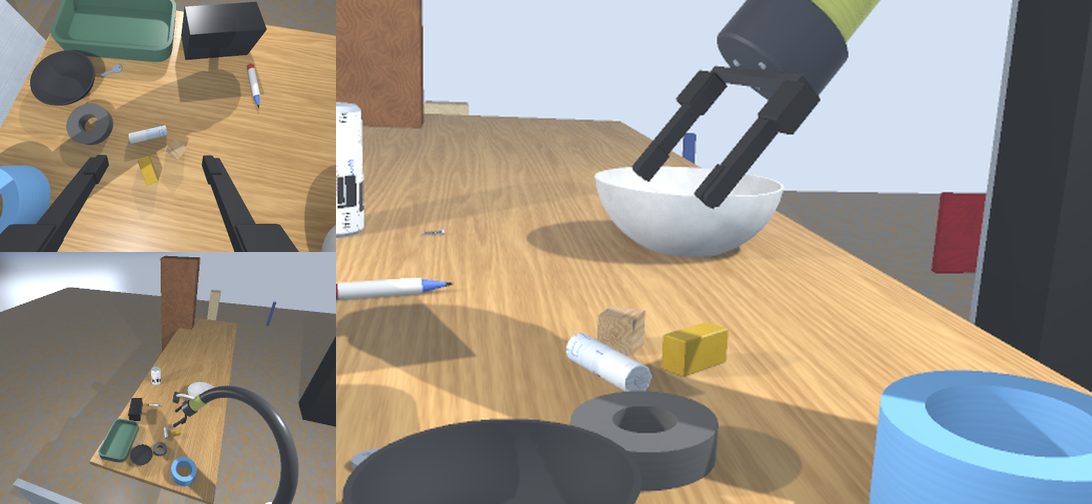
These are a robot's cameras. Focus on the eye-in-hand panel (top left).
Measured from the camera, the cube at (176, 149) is 213mm away.
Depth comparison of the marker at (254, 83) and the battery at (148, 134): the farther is the marker.
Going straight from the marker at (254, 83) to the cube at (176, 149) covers 200mm.
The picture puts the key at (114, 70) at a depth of 273mm.
